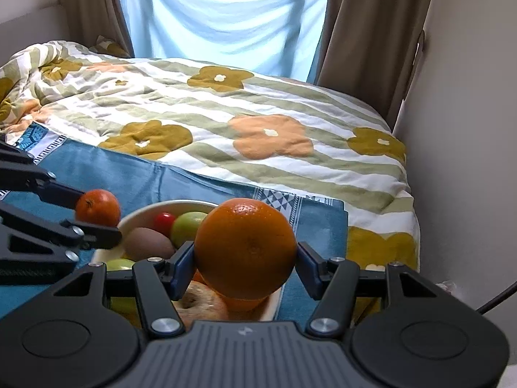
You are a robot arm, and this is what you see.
### how far is the large orange at [245, 243] from the green apple at [184, 229] in real life
[centimeters] Reply in plain English.
17.9 cm or so.

### I need to know which is nearer the camera, the green apple at [184, 229] or the large orange at [245, 243]. Reply in plain English.
The large orange.

### Is the large orange at [245, 243]'s width bigger than 3 cm? Reply YES or NO.
YES

### Would you say the small red fruit at [98, 206] or the white bowl is farther from the camera? Reply in plain English.
The white bowl lies farther out.

